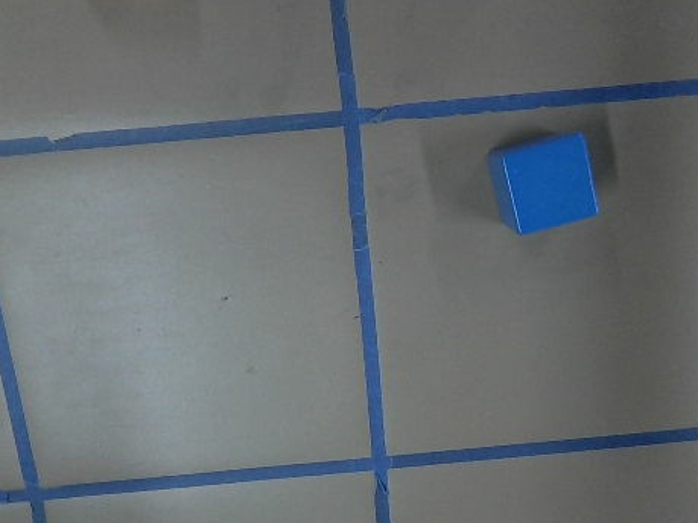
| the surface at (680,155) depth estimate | 0.45 m |
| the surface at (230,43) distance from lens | 0.45 m |
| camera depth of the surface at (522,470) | 0.50 m |
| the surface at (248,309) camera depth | 0.48 m |
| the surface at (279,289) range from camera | 0.47 m |
